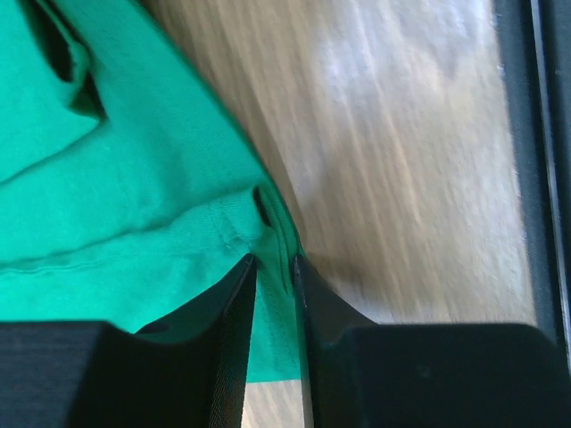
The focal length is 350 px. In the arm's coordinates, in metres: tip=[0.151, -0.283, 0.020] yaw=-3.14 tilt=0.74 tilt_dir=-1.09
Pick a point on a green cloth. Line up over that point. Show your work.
Green cloth: pixel (137, 193)
Where the gripper would land: (274, 261)
Error right in the picture ≈ -0.072 m
Error up in the picture ≈ 0.025 m
Picture right, in the arm's axes = (cos(yaw), sin(yaw)) = (cos(-3.14), sin(-3.14)) = (-1.000, -0.002)
Picture up, in the arm's axes = (-sin(yaw), cos(yaw)) = (0.002, -1.000)
Move = error right × picture right + error up × picture up = -0.072 × (-1.000, -0.002) + 0.025 × (0.002, -1.000) = (0.072, -0.025) m
New position = tip + move = (0.151, -0.283) + (0.072, -0.025) = (0.223, -0.308) m
Length of the move = √(0.072² + (-0.025)²) = 0.076 m
Already lined up (within 0.02 m)? 0.076 ≥ 0.02, so no
